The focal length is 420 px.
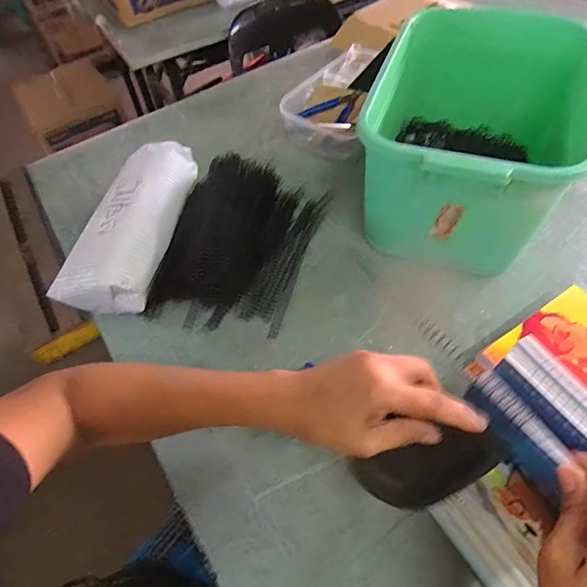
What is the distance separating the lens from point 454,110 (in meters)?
0.69

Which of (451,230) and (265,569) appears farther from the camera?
(451,230)

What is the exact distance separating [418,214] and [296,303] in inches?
7.35

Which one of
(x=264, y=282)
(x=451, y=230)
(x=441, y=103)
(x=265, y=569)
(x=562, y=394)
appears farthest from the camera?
(x=441, y=103)

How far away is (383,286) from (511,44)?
406mm

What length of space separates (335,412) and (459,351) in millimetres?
281

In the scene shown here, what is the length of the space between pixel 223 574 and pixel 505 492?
262 mm

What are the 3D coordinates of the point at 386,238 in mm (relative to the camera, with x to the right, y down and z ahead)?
(122, -71, 547)

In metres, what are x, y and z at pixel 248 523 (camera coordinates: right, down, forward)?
(-0.045, 0.226, 0.414)

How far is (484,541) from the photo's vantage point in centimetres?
37.3

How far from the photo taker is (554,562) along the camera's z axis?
0.718 ft

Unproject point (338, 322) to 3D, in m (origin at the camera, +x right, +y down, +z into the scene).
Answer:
(0.058, 0.036, 0.533)

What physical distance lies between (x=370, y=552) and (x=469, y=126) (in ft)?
2.13

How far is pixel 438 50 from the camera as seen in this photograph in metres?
0.62

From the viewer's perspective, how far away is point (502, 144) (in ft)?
2.22

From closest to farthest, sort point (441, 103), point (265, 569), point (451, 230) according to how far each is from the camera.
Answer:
point (265, 569)
point (451, 230)
point (441, 103)

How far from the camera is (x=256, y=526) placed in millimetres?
412

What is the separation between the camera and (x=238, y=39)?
1.32 metres

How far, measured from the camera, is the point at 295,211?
637 millimetres

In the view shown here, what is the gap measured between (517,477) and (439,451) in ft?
0.19

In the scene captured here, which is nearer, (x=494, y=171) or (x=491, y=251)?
(x=494, y=171)

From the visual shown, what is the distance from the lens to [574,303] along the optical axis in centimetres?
46.7

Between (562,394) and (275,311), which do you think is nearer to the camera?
(562,394)
